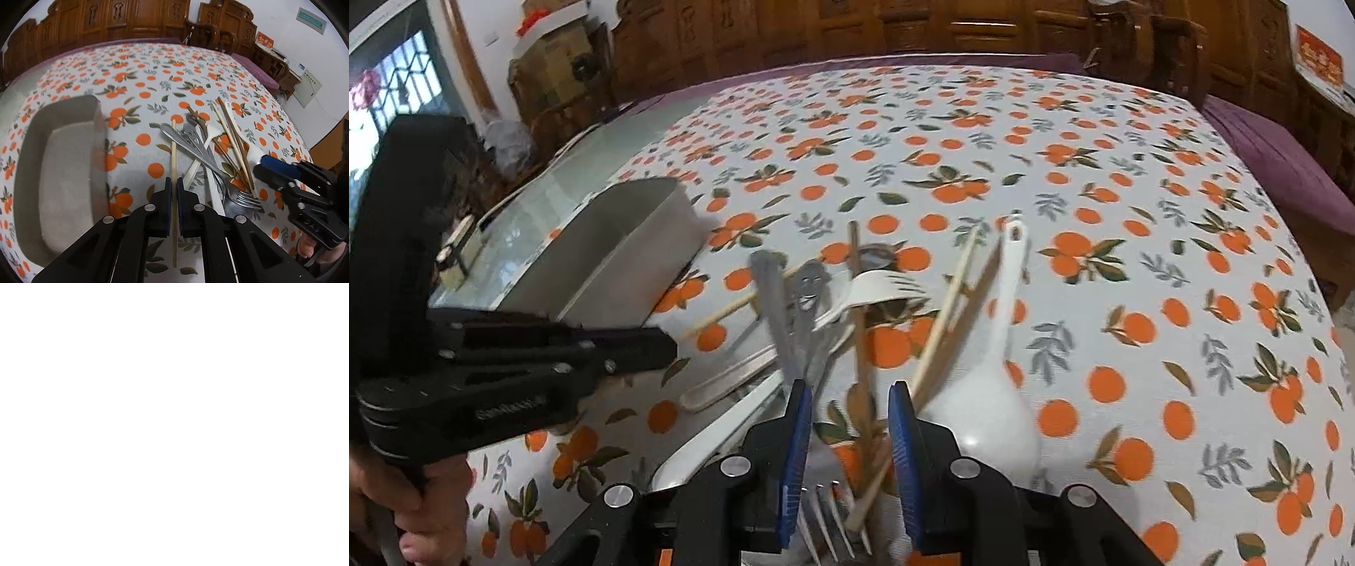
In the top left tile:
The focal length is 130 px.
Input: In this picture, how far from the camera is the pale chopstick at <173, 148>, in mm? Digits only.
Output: 171
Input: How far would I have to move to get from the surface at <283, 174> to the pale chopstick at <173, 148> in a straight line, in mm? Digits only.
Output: 135
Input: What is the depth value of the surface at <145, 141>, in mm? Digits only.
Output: 185
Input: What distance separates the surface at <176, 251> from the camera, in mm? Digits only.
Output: 108
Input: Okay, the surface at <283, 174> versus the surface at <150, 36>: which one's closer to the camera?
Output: surface at <283, 174>
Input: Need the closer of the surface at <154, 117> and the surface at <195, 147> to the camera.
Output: surface at <195, 147>
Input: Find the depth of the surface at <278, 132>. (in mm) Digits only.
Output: 266
